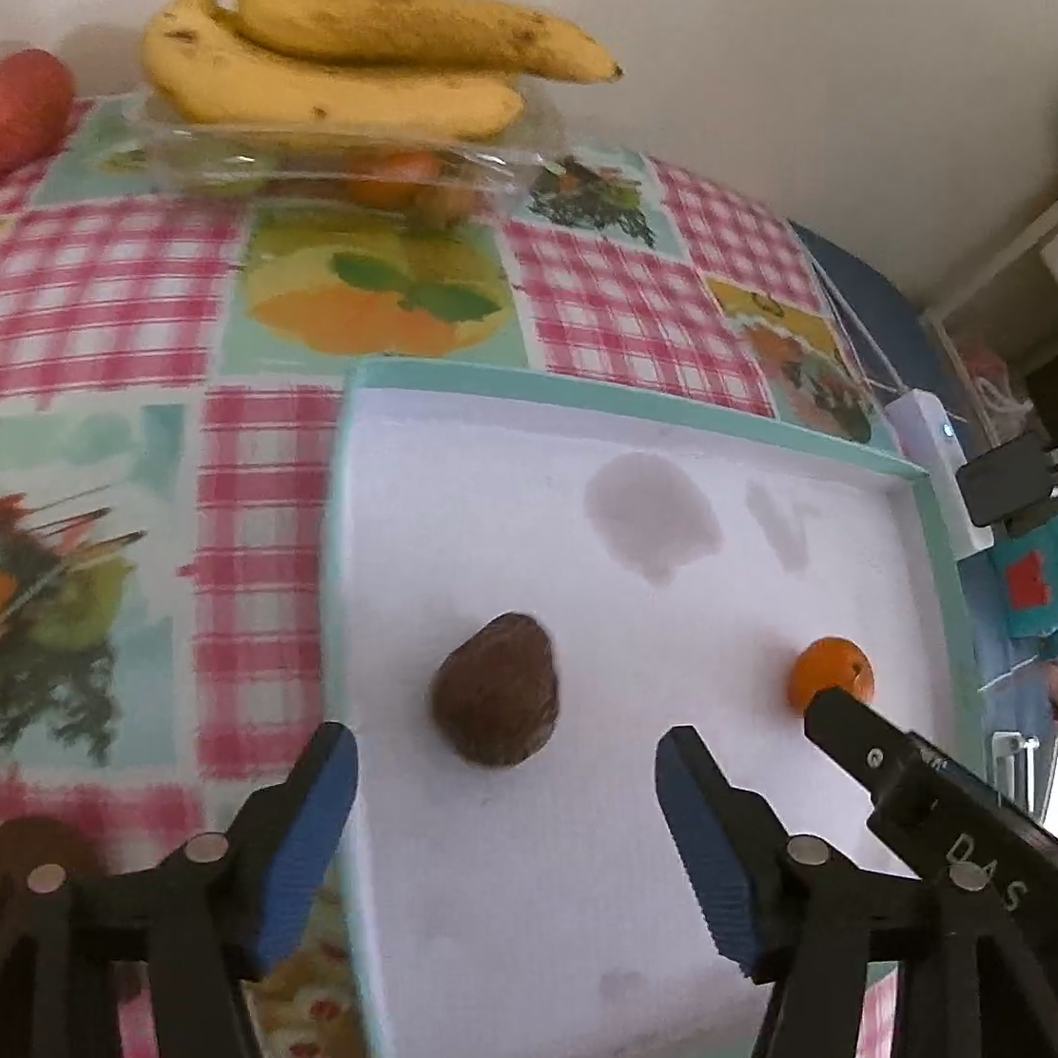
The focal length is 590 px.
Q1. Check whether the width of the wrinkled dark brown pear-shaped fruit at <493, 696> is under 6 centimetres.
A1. yes

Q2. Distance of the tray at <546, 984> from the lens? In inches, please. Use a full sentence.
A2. Looking through the camera, the tray at <546, 984> is about 5.8 inches away.

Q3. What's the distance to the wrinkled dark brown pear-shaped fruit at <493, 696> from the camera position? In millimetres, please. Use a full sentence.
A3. The camera is separated from the wrinkled dark brown pear-shaped fruit at <493, 696> by 140 millimetres.

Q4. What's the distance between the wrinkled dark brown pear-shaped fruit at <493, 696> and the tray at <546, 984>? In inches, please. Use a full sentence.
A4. The distance separating the wrinkled dark brown pear-shaped fruit at <493, 696> and the tray at <546, 984> is roughly 3.8 inches.

